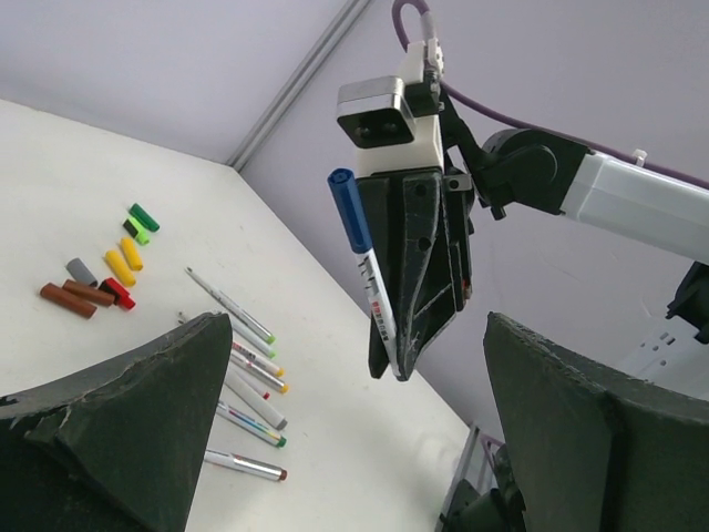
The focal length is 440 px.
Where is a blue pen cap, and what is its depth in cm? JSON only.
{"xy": [343, 185], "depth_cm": 19.4}
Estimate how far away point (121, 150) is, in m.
0.632
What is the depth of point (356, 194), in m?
0.200
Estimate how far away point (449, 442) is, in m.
0.657
